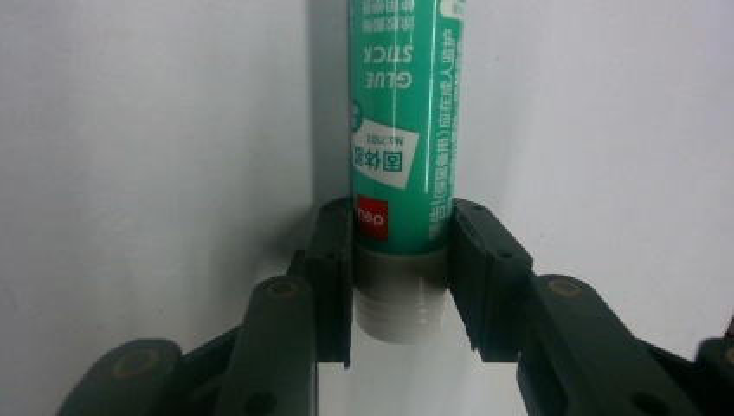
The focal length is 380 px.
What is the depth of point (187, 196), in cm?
8.7
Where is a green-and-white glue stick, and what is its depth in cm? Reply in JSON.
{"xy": [405, 30], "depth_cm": 6.4}
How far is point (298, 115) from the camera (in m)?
0.09
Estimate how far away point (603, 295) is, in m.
0.17
